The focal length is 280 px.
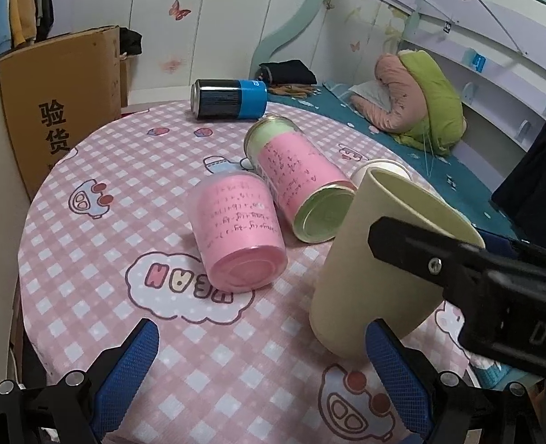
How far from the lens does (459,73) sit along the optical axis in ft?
4.34

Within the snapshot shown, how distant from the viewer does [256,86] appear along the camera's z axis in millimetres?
396

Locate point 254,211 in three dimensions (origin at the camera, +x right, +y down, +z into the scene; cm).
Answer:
(-1.2, -0.7, 18.2)

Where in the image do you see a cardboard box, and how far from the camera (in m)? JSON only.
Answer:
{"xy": [59, 104], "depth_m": 0.691}

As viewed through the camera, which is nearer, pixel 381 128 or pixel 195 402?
pixel 195 402

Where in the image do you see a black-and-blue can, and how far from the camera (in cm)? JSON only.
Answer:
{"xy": [230, 99], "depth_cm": 38.6}

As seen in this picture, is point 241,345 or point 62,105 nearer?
point 241,345

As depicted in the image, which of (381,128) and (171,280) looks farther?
(381,128)

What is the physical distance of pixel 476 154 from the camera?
55.45 inches

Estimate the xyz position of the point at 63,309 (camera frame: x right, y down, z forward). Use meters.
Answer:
(-0.152, 0.060, 0.149)

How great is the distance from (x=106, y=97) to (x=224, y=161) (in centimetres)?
79.4

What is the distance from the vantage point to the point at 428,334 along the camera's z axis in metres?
0.20

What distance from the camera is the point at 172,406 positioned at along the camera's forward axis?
0.13 metres

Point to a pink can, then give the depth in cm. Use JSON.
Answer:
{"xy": [239, 230], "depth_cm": 17.1}

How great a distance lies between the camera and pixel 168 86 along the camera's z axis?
1.46 metres

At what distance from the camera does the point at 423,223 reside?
0.10m

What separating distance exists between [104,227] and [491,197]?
1678 millimetres

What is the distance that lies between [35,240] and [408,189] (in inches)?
12.03

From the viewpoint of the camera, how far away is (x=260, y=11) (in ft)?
4.32

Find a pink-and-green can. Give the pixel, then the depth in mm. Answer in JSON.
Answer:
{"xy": [298, 180], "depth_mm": 224}

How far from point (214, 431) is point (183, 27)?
174.1 centimetres
